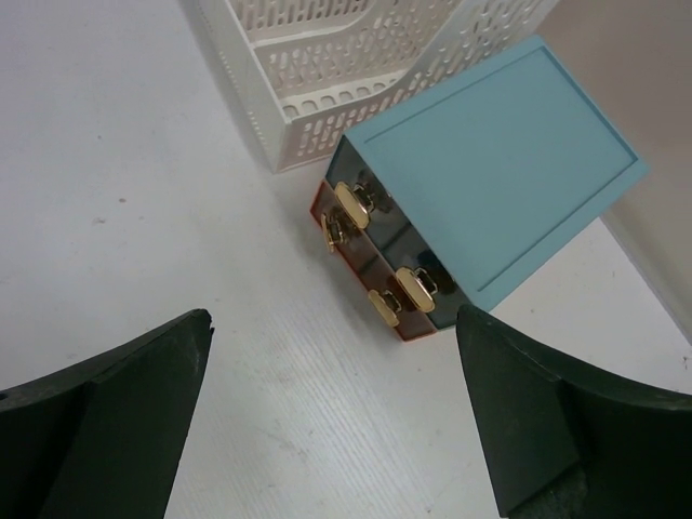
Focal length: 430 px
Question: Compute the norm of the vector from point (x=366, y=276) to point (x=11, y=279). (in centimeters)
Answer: 30.2 cm

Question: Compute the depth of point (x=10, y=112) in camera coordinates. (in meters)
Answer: 0.391 m

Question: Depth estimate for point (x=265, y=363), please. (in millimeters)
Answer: 384 mm

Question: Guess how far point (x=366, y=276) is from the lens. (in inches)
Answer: 16.0 in

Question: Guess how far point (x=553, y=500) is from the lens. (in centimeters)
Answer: 8.5 cm

